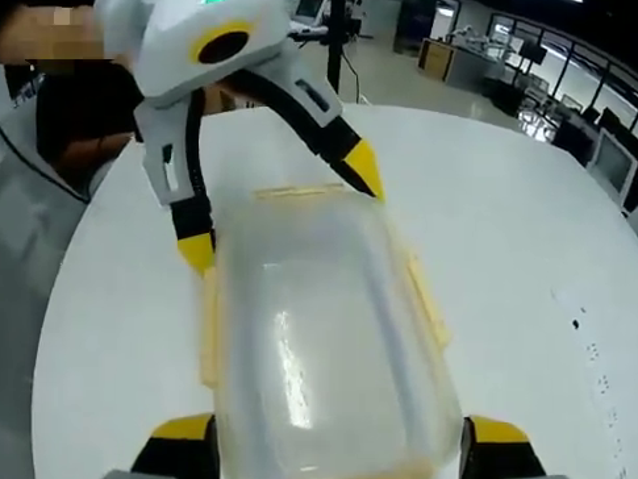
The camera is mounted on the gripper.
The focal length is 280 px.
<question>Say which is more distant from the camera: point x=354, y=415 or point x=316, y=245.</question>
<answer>point x=316, y=245</answer>
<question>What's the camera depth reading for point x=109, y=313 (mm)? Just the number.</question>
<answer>192</answer>
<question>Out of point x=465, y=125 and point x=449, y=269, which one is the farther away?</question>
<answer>point x=465, y=125</answer>
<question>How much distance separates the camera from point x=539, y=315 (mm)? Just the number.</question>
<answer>204</answer>
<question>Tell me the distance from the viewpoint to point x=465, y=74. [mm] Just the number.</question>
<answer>3188</answer>
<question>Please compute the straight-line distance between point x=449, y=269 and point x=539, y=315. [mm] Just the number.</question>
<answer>113</answer>
